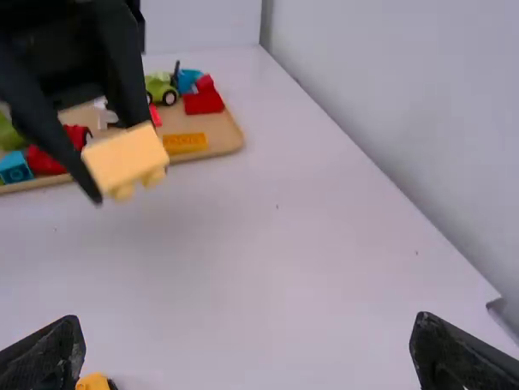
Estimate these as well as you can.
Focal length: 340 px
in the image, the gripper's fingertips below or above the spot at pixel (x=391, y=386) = above
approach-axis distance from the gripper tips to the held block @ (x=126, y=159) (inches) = 3
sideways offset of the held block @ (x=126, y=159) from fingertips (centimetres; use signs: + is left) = +5
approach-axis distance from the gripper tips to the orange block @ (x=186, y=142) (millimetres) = 399
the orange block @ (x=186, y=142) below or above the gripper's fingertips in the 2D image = above
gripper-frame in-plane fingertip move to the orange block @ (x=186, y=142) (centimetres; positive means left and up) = [+9, -5]
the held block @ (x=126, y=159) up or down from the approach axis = up
